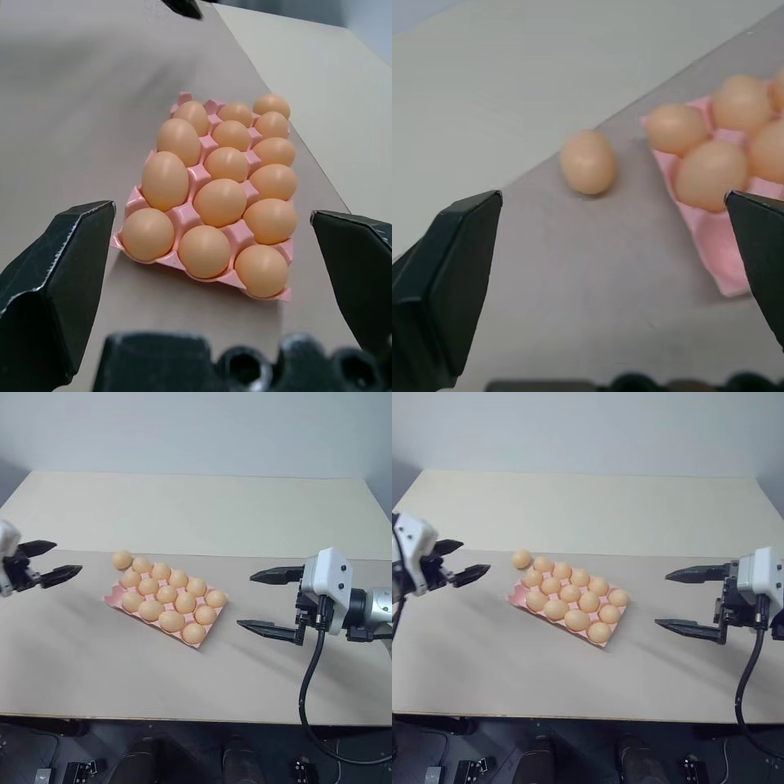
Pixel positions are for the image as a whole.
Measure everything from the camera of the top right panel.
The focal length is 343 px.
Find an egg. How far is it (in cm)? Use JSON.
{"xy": [588, 161], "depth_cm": 22.7}
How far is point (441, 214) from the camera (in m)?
0.079
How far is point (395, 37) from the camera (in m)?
0.496
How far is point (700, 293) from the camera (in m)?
0.186
